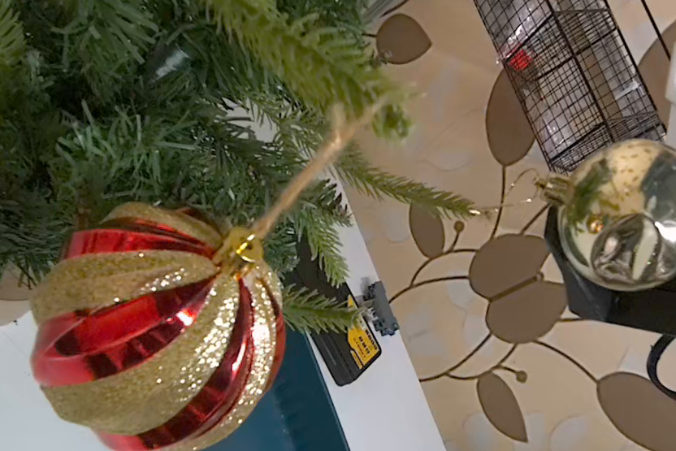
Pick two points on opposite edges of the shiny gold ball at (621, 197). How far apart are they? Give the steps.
Actual size ≈ 5.7 cm
Endpoints: (594, 154), (672, 278)
Apparent size = √((672 − 594)² + (278 − 154)²) = 146 px
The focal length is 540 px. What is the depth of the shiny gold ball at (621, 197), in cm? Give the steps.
Depth = focal length × actual size / apparent size = 540 × 5.7 / 146 = 21.1 cm
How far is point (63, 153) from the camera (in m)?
0.18
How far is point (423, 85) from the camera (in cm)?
84.0
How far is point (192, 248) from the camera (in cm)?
16.0
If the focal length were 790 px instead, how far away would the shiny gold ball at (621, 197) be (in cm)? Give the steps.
Depth = focal length × actual size / apparent size = 790 × 5.7 / 146 = 30.8 cm
